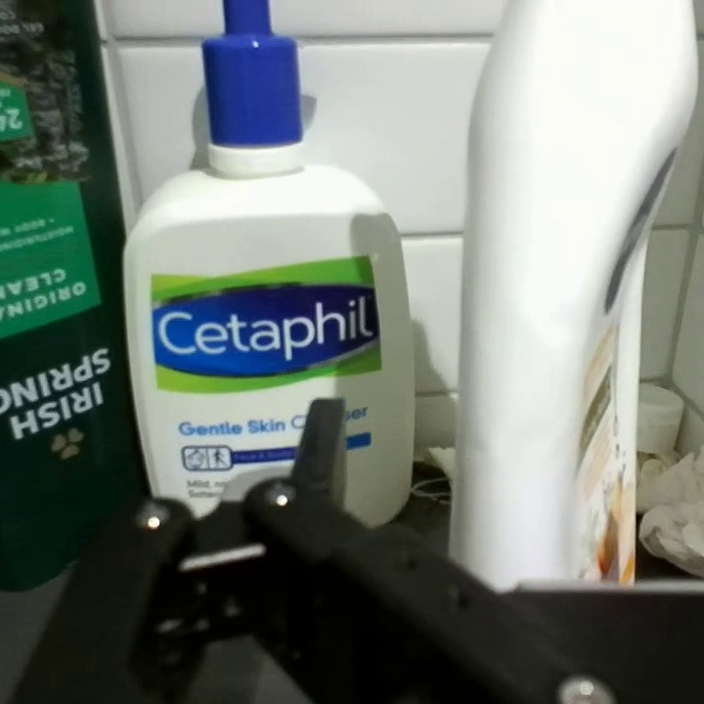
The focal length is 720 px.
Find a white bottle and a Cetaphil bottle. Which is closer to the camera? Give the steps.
White bottle: pixel (540, 293), depth ≈ 13.5 cm
Cetaphil bottle: pixel (267, 230), depth ≈ 22.5 cm
Compare the depths: 13.5 < 22.5
Closer: white bottle
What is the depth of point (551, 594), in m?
0.094
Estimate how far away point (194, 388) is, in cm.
24.5
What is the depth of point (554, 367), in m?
0.139
